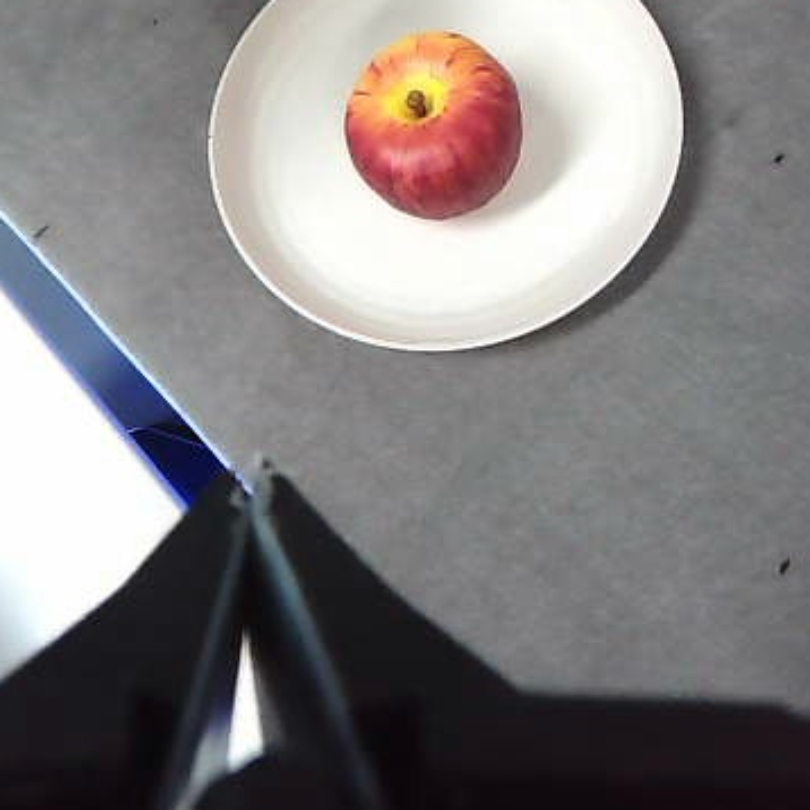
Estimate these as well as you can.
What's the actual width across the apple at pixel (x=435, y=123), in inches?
2.8 in
